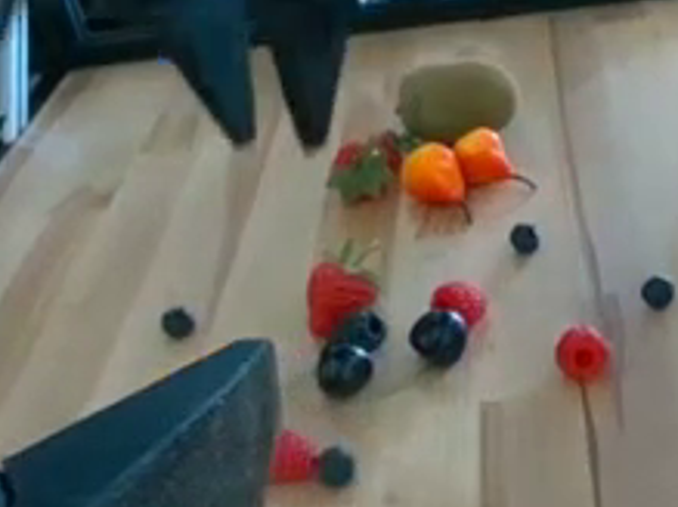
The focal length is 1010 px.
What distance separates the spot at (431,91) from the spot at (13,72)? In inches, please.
about 12.8 inches
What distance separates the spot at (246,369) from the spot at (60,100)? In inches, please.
about 28.3 inches
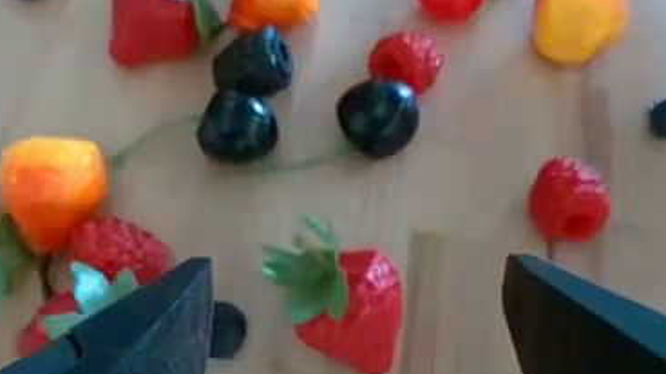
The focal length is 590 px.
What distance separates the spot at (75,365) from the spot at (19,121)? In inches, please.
about 6.0 inches
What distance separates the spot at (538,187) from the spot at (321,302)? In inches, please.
about 3.2 inches
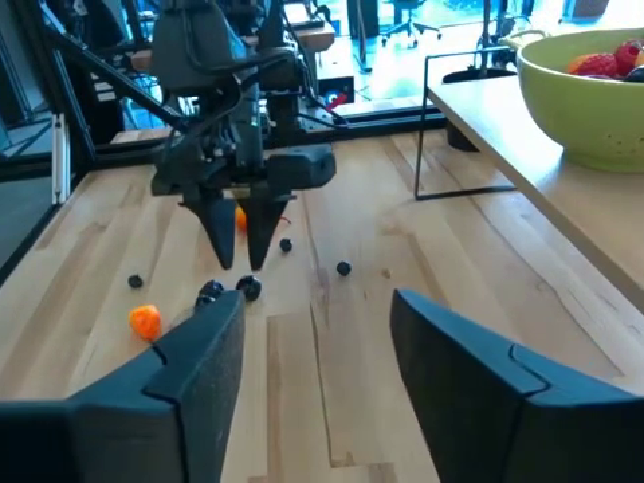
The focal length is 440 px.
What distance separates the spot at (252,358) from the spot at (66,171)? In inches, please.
about 20.0 inches
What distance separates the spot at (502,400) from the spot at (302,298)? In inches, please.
about 14.9 inches
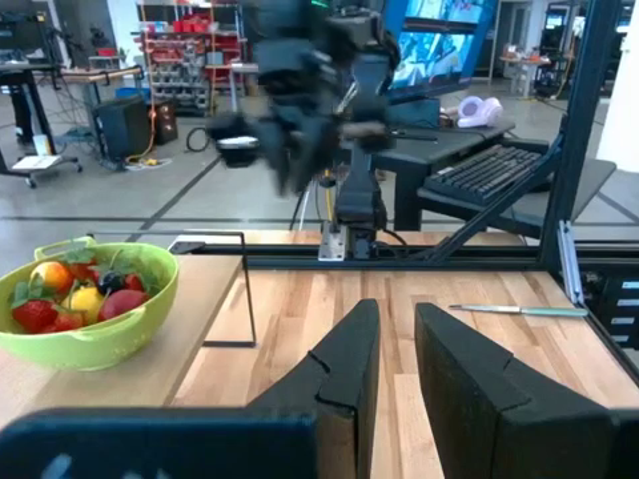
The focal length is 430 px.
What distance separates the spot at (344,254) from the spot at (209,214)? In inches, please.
about 83.6 inches
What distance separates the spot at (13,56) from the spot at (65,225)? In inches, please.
about 62.9 inches
